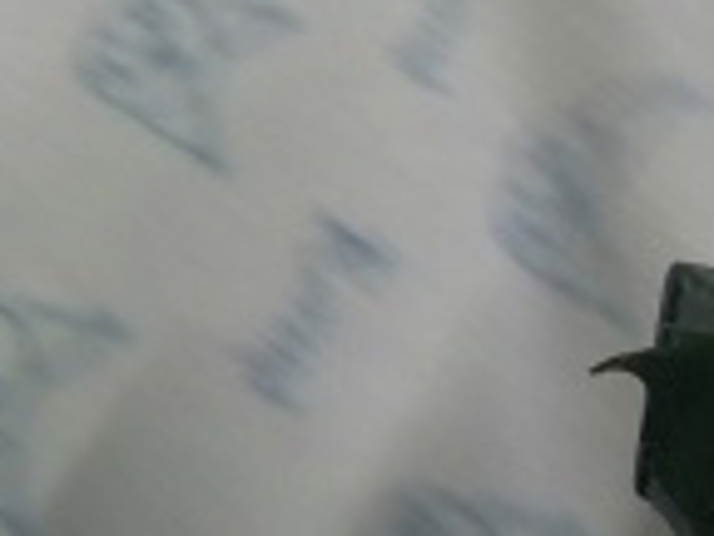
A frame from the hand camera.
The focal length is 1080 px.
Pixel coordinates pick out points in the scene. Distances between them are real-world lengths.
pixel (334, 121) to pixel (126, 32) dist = 32 mm
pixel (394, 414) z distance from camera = 124 mm
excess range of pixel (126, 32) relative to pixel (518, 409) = 23 mm
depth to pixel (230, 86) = 149 mm
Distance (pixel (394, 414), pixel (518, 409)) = 15 mm
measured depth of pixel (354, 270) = 136 mm
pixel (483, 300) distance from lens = 137 mm
